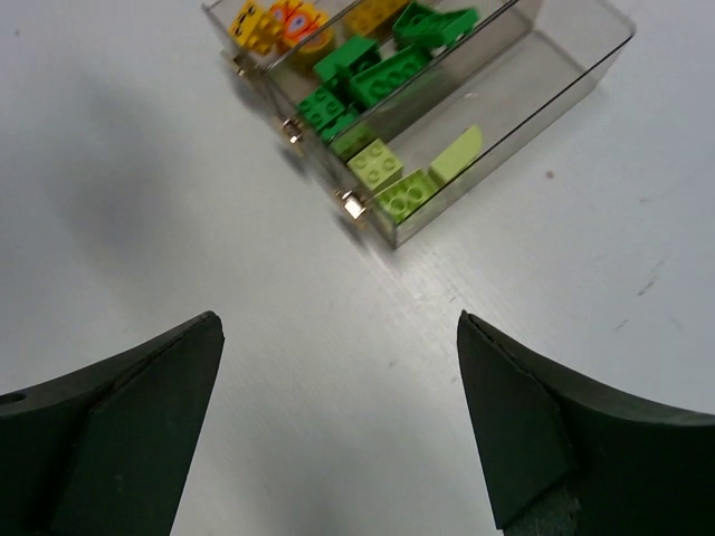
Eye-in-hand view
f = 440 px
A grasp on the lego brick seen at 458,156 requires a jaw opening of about 0.8in.
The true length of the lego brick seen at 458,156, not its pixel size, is 2.0in.
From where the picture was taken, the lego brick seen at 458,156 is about 12.9in away.
